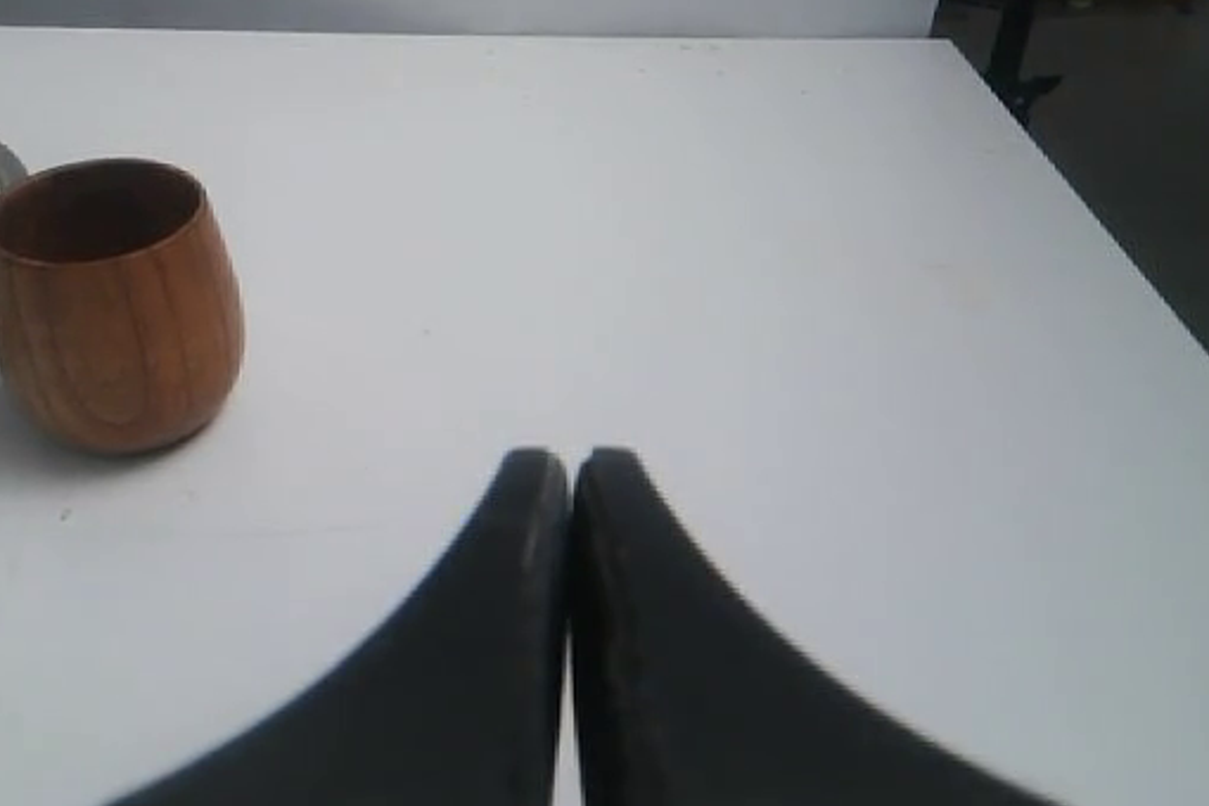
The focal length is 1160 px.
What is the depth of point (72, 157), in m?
0.55
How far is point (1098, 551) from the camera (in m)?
0.36
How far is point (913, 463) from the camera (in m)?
0.39
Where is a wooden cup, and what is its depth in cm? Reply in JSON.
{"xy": [114, 316], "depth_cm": 34.0}
